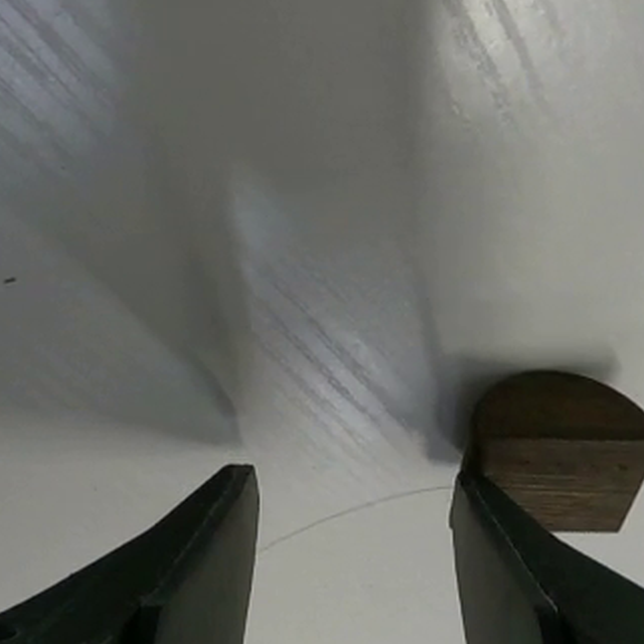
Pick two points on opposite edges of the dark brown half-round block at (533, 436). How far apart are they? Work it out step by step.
True size ≈ 3.5 cm
Edge pixels: (473, 406), (639, 489)
Size in pixels = √((639 - 473)² + (489 - 406)²) = 186 px
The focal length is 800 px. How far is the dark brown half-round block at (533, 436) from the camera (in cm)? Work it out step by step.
Distance from the camera = focal length · true size / size in pixels = 800 · 3.5 / 186 = 15.1 cm
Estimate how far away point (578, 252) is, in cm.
13.1
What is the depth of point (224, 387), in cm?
14.4
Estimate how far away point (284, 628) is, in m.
0.212
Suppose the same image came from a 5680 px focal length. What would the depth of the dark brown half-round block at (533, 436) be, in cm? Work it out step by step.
Distance from the camera = focal length · true size / size in pixels = 5680 · 3.5 / 186 = 106.9 cm
